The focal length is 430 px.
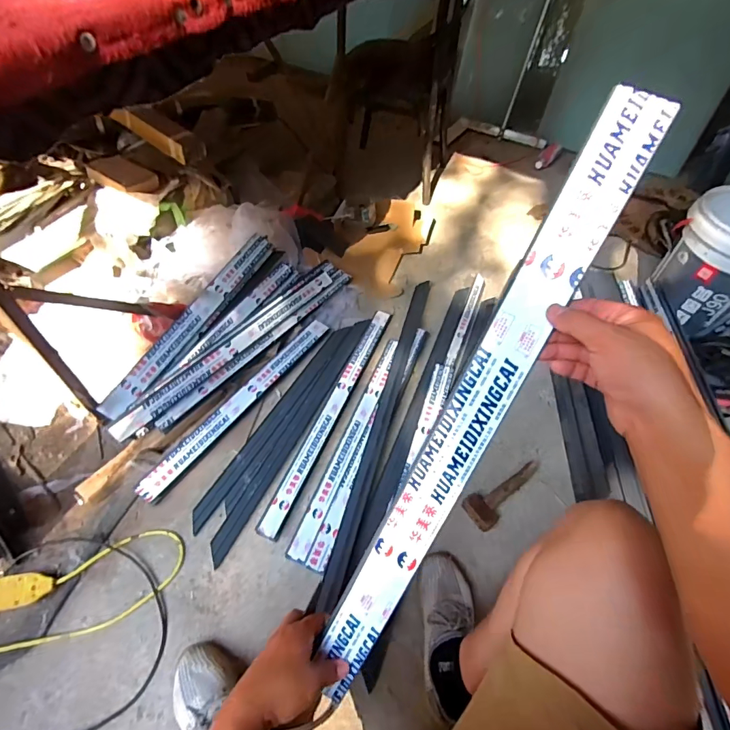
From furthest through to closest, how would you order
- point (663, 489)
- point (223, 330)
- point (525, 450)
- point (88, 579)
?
point (223, 330) → point (525, 450) → point (88, 579) → point (663, 489)

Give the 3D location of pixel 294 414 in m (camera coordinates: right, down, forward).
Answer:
(-0.185, 0.129, 1.117)

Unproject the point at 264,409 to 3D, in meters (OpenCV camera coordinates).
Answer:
(-0.267, 0.118, 1.133)

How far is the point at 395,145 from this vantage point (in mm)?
2152

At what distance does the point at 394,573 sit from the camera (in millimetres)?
493

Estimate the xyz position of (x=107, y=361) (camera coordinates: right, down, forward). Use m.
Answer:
(-0.783, -0.009, 1.296)

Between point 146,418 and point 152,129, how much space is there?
974 millimetres

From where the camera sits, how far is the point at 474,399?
0.448 metres

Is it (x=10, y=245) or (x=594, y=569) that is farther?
(x=10, y=245)

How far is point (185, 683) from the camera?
0.748 meters

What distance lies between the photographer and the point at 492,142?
2190mm

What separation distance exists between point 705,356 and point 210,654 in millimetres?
1476

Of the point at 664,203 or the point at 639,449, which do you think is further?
the point at 664,203

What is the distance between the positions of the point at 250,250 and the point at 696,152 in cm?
214.2

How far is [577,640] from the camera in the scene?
0.449 m

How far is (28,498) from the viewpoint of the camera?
94.4 centimetres

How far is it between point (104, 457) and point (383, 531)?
33.39 inches

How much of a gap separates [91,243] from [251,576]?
0.997 m

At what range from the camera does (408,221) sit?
1.634 metres

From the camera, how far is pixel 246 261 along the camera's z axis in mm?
1259

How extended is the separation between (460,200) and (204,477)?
4.873ft

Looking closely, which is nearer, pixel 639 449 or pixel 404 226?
pixel 639 449

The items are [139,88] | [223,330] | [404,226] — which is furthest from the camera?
[404,226]
